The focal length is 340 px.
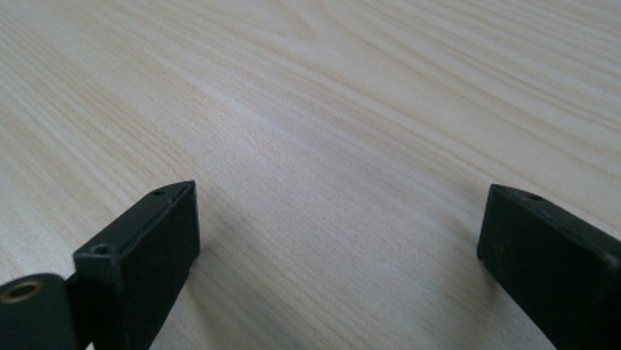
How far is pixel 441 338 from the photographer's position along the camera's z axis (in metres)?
0.090

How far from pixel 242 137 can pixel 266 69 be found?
3.4 cm

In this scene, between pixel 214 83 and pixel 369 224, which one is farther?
pixel 214 83

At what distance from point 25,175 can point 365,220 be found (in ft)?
0.378

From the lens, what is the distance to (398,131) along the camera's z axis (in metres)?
0.122

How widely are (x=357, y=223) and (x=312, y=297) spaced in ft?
0.086

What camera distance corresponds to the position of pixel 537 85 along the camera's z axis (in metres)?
0.133

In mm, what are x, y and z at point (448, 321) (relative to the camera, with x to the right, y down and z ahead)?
(38, 40, 92)

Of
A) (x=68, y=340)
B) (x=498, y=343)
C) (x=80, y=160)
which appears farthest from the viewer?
(x=80, y=160)

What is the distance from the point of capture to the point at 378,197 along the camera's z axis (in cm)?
11.0

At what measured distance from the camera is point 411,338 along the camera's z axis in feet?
0.296

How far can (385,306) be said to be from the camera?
0.308ft

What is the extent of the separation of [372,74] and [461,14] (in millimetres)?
58

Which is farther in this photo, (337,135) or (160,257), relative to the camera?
(337,135)

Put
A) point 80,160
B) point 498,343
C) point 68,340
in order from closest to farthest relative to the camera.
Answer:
point 68,340 → point 498,343 → point 80,160

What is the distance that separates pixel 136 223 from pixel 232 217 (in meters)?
0.048

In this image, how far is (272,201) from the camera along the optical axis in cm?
10.8

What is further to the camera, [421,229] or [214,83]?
[214,83]

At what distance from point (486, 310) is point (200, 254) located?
3.31 inches

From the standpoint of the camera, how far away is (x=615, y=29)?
0.149 m

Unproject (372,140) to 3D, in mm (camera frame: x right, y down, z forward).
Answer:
(22, -12, 120)

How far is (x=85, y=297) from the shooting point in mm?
50

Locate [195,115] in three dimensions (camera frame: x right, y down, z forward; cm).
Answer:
(-4.3, -2.2, 12.4)
